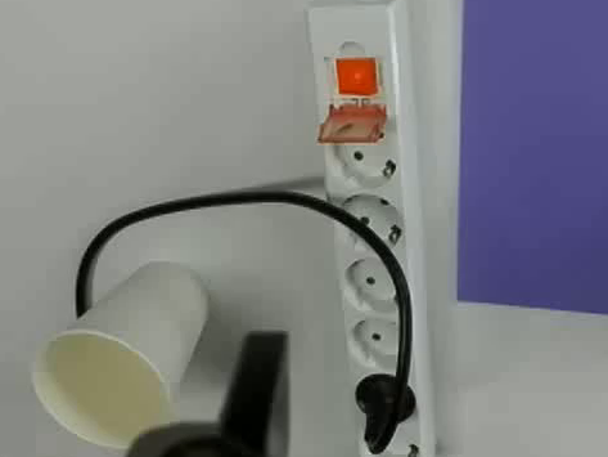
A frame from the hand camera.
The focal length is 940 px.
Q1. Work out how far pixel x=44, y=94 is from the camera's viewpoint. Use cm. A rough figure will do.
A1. approx. 62cm

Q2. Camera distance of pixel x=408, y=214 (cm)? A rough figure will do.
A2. approx. 55cm

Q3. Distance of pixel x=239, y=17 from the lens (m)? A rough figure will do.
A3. approx. 0.56m

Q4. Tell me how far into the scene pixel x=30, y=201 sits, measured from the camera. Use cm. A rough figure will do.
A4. approx. 66cm

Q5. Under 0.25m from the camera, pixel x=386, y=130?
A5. nope

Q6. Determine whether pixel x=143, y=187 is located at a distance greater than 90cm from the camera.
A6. nope

